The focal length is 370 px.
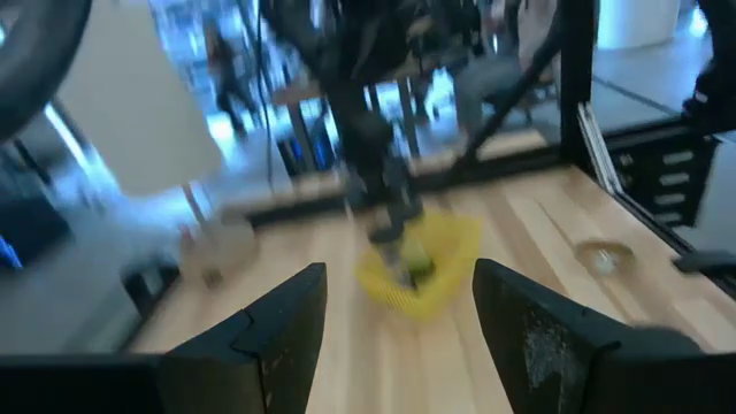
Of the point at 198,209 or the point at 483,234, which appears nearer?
the point at 483,234

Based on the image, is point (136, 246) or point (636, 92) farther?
point (636, 92)

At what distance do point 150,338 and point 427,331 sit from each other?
39.7 centimetres

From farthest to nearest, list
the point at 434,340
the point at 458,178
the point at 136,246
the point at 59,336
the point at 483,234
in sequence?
the point at 136,246, the point at 59,336, the point at 458,178, the point at 483,234, the point at 434,340

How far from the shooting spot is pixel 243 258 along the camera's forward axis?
625mm

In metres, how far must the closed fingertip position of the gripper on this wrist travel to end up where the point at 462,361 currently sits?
0.32

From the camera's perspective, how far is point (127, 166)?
0.50 m

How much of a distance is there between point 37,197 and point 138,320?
3447 millimetres

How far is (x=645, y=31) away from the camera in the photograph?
347.2 centimetres

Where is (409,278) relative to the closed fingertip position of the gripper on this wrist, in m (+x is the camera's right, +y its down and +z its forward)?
(0.040, 0.068, 0.365)

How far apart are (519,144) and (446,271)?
438 millimetres

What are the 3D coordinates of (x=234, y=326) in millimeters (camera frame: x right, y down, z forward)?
(-24, 21, 67)

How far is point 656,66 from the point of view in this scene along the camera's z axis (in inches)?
130.21

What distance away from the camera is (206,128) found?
0.55m

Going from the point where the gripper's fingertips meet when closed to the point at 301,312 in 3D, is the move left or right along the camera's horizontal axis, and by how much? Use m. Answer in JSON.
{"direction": "left", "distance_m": 0.024}

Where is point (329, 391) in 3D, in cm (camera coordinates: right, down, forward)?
(-4.3, 19.1, 39.2)

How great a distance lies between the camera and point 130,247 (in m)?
2.73

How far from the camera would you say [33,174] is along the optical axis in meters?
3.52

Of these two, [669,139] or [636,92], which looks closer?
[669,139]

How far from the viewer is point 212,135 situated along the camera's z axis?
0.56 meters

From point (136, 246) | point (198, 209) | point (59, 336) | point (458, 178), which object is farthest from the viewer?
point (136, 246)

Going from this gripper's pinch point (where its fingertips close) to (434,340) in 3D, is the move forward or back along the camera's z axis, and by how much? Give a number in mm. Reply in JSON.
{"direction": "forward", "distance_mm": 306}

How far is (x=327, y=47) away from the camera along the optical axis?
0.44 metres

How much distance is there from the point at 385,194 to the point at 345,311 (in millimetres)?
271

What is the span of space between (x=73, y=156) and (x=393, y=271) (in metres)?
4.80

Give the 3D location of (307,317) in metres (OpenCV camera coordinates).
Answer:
(-0.014, 0.024, 0.082)

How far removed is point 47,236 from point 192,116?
3526 mm
